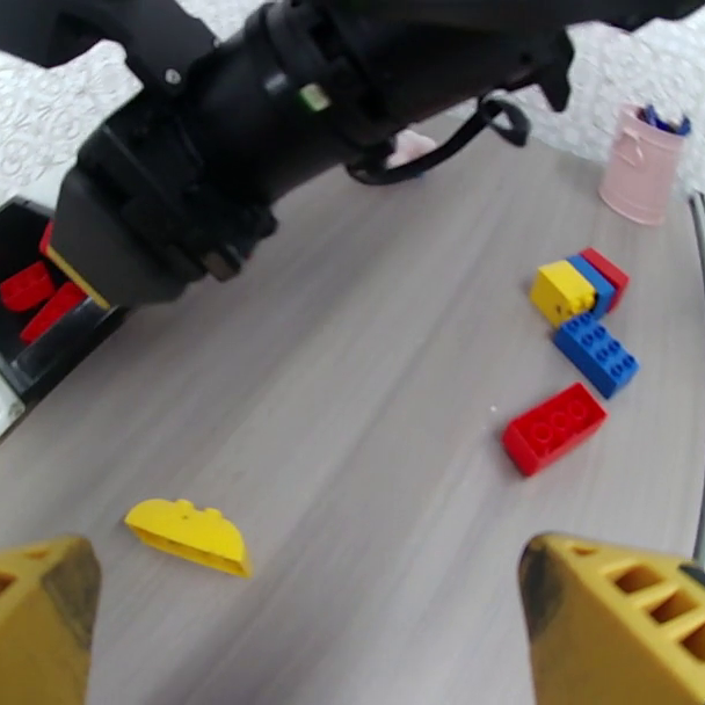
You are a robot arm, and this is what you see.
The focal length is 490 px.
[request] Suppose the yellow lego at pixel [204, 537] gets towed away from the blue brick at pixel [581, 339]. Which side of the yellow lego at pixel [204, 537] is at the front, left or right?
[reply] left
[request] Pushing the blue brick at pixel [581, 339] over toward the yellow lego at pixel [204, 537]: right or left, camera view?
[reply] left
